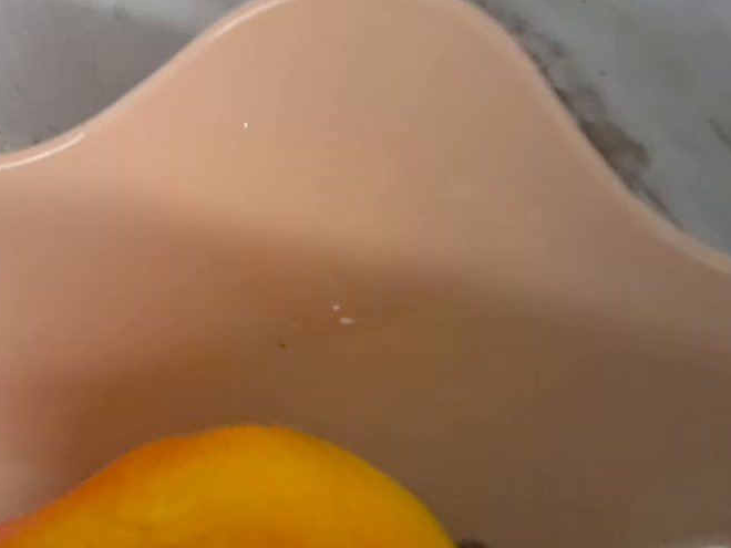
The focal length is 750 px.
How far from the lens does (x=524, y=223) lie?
0.108 m

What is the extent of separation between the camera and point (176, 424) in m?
0.126

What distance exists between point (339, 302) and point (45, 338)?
0.046m

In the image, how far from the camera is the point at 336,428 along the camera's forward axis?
5.05 inches

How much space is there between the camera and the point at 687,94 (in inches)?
6.63

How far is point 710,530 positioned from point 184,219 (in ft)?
0.273

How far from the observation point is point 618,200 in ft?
0.343

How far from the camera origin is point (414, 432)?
12.7 cm

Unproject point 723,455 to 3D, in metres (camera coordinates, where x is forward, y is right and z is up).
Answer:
(0.119, 0.044, -0.021)

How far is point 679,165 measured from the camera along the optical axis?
166mm

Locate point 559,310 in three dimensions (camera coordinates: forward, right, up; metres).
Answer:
(0.114, 0.024, -0.004)

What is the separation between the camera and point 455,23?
9.1 cm

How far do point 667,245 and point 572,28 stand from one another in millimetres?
75

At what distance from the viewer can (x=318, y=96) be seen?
0.096 meters

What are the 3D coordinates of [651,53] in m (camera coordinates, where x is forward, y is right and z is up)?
(0.168, 0.055, 0.043)

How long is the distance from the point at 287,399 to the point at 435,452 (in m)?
0.024
